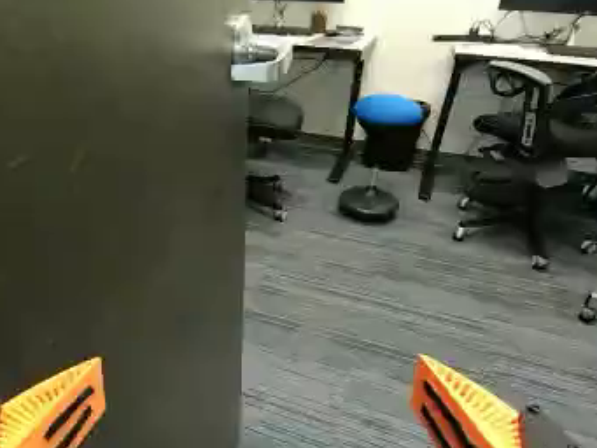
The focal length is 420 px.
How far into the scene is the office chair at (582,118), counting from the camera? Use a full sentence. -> In this image, the depth of the office chair at (582,118) is roughly 1.91 meters.
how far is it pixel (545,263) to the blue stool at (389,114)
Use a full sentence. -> The distance separating pixel (545,263) and the blue stool at (389,114) is roughly 0.98 meters.
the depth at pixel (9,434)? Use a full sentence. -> Pixel (9,434) has a depth from the camera of 0.11 meters.
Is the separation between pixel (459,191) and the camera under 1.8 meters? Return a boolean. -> False
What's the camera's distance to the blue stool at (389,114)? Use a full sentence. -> The blue stool at (389,114) lies at roughly 2.03 meters from the camera.
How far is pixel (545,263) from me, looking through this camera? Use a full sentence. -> Pixel (545,263) lies at roughly 2.03 meters from the camera.
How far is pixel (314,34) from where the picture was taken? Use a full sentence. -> The camera is separated from pixel (314,34) by 2.73 meters.
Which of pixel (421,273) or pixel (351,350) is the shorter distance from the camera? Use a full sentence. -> Measured from the camera, the closer of pixel (421,273) and pixel (351,350) is pixel (351,350).
